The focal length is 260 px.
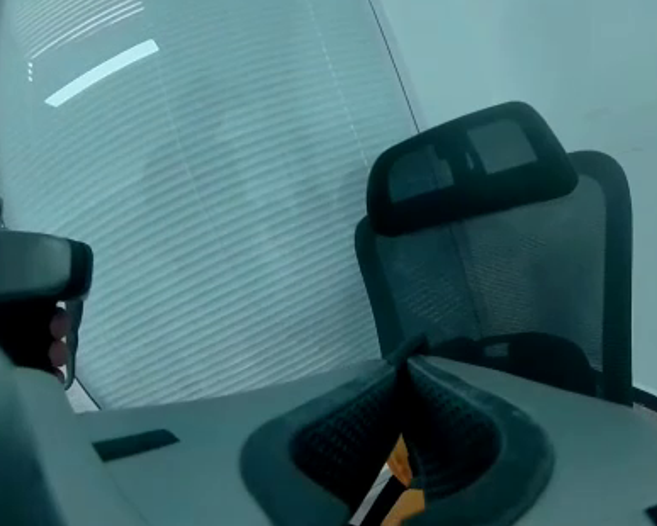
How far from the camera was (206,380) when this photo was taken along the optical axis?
618 mm

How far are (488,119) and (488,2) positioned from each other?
32.5 cm

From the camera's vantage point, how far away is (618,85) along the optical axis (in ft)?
0.672

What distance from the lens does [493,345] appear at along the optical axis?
14.46 inches

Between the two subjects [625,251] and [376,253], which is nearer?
[625,251]

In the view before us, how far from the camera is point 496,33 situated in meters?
0.333

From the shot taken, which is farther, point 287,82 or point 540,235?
point 287,82

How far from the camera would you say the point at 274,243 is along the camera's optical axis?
582 mm

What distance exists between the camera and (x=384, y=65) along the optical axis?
525mm

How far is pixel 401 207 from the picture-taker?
44.9 centimetres

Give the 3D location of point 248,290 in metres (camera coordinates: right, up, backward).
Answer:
(-0.178, -0.063, -0.594)

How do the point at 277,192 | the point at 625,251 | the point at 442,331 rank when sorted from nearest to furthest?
the point at 625,251 → the point at 442,331 → the point at 277,192

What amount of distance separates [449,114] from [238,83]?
1.613 ft

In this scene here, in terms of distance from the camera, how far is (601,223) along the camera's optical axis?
23.8cm

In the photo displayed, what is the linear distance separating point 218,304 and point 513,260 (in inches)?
23.65

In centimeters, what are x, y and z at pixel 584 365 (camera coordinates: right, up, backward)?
(37.1, -17.8, -25.6)

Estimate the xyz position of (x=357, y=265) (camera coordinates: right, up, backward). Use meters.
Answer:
(0.068, -0.007, -0.621)

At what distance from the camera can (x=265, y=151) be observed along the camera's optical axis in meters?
0.537

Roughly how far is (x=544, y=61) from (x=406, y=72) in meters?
0.336

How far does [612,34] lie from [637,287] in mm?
597

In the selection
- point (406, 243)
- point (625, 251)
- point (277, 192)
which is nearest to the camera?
point (625, 251)

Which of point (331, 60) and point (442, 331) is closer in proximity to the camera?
point (442, 331)

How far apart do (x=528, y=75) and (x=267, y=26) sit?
1.978ft
